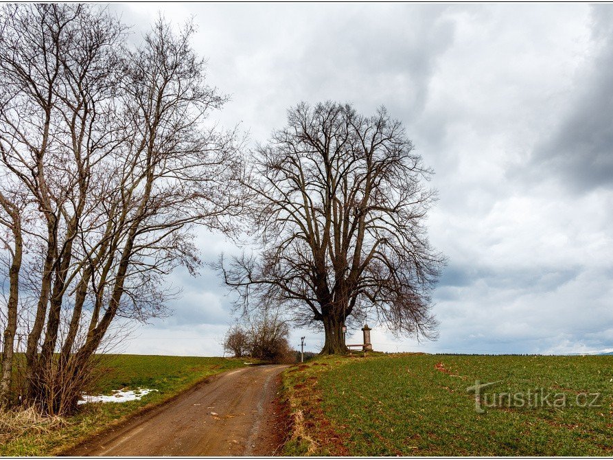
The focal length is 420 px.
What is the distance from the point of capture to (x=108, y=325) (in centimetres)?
1155

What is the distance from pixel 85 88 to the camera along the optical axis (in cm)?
1248

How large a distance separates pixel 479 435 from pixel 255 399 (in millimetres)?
7296

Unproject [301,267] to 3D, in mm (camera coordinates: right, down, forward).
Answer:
(-274, 2220, 24736)

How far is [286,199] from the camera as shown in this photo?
26075mm

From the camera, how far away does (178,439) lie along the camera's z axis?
837cm

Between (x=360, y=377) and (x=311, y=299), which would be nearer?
(x=360, y=377)

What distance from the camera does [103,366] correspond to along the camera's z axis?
423 inches

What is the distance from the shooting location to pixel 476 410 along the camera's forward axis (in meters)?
8.82

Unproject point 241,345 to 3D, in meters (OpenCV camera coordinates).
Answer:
(-5.56, 9.84, 35.82)

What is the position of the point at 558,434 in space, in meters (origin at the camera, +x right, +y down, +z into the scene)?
(4.31, 3.51, 7.01)

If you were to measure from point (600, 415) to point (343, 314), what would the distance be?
17.2 meters

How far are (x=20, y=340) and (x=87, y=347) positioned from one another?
1.43 metres

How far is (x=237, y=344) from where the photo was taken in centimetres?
3596

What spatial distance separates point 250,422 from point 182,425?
1.52 m

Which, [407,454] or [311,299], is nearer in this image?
[407,454]

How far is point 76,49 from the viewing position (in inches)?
481

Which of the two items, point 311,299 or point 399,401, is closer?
point 399,401

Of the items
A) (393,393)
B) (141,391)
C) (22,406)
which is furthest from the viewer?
(141,391)

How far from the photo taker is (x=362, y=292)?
81.8ft

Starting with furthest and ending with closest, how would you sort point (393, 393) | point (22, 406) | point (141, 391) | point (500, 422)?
point (141, 391) > point (393, 393) > point (22, 406) > point (500, 422)

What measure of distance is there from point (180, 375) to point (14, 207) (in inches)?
424

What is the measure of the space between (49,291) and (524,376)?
43.1 ft
